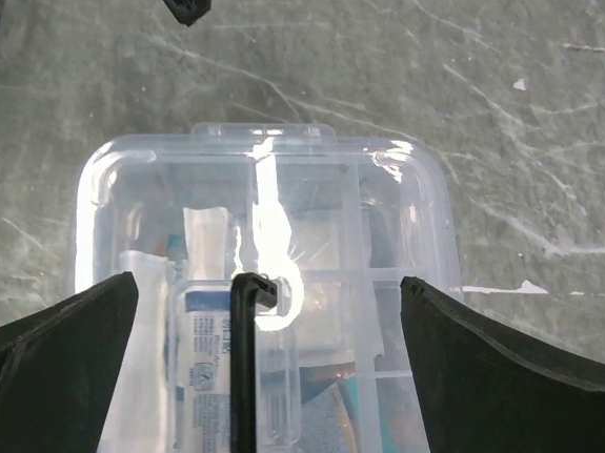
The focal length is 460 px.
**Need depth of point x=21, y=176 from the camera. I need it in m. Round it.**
Approximately 0.32 meters.

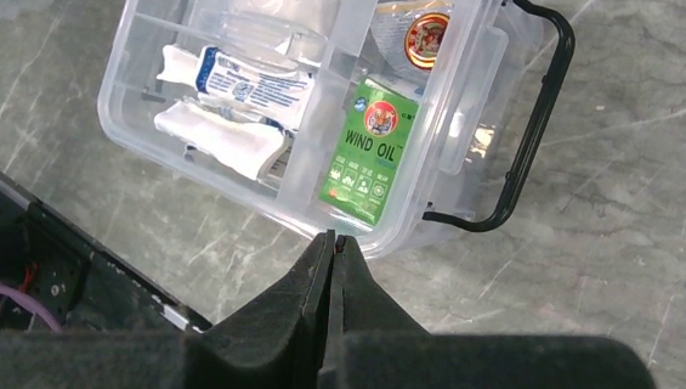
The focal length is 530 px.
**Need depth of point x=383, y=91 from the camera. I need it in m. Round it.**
Approximately 0.23 meters.

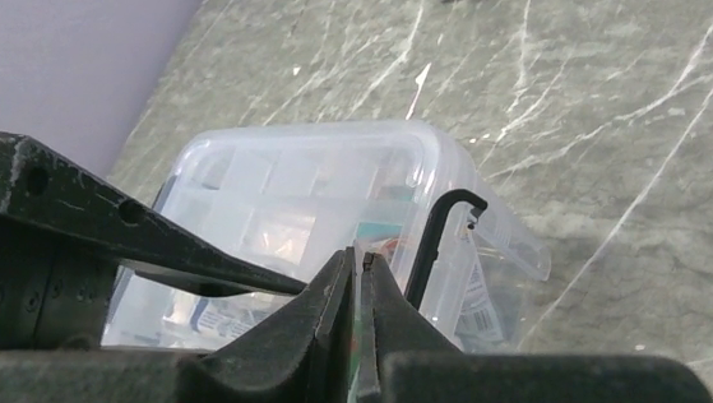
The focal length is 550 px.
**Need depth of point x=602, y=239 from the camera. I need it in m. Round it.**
Approximately 0.30 meters.

